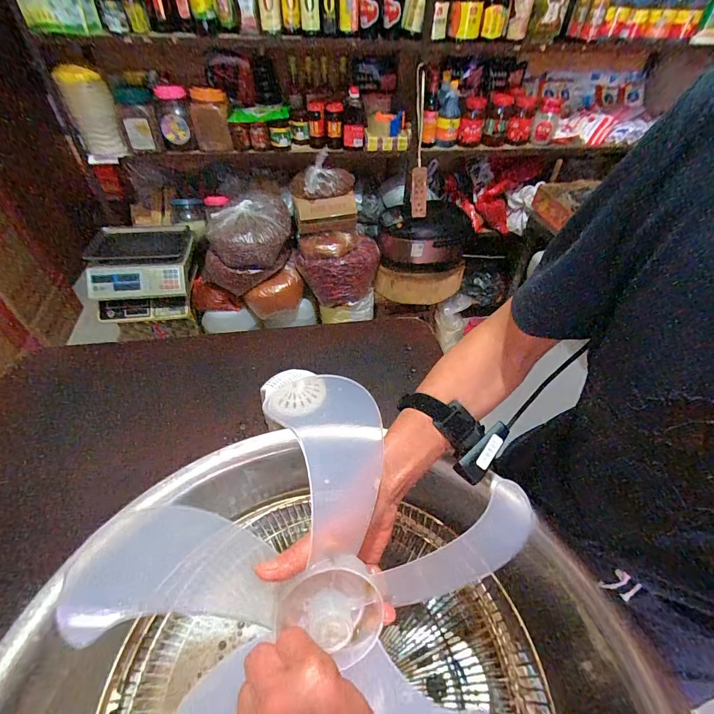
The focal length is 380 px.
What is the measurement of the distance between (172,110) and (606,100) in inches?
62.46

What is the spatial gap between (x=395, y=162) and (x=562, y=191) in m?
0.604

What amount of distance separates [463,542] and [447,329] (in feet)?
3.809

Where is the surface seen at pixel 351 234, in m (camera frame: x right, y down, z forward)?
(-0.021, -0.441, 1.351)

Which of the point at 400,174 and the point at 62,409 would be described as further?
the point at 400,174

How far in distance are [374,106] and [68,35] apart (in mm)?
914

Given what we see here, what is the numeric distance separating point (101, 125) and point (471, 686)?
5.486 ft

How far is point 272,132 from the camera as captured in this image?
1.256m

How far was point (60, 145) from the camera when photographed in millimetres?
1269

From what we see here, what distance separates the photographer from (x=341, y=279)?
1358mm

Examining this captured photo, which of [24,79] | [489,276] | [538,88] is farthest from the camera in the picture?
[489,276]

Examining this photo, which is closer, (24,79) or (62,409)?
(62,409)

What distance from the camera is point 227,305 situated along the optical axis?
1.407 metres

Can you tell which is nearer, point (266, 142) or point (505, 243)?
point (266, 142)

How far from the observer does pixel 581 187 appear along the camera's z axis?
132.8 cm

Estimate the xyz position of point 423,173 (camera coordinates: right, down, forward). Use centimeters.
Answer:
(21.7, -60.0, 122.6)

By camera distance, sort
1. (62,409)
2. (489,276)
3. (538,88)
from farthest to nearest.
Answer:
(489,276), (538,88), (62,409)

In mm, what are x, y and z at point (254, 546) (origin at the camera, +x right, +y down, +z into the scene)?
(-147, 273, 541)

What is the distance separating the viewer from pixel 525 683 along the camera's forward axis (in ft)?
1.308

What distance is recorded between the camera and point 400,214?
4.603 feet

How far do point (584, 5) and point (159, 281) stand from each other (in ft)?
5.173

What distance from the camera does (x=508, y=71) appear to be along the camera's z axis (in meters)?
1.327

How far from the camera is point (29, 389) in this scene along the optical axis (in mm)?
700
